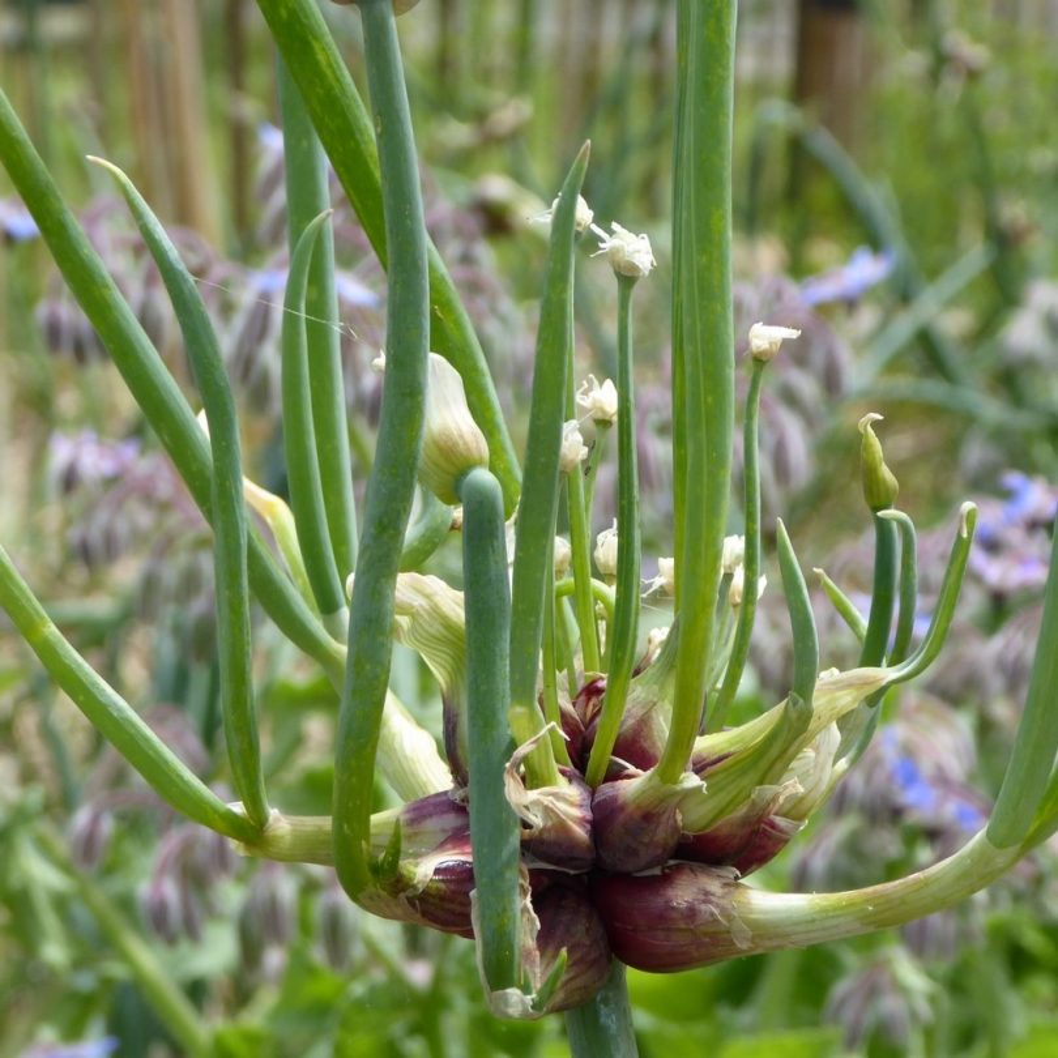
**Question:** Say the depth of the unopened flower bud at pixel column 448, row 432. Report lengths in cm. Return JSON.
**Answer:** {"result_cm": 35}

**Question:** Could you tell me how long the unopened flower bud at pixel column 448, row 432 is in the real world in cm? Return JSON.
**Answer:** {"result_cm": 2}

**Question:** Camera-to-split papery husk at pixel column 440, row 651 range in cm? Return JSON.
**Answer:** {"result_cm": 39}

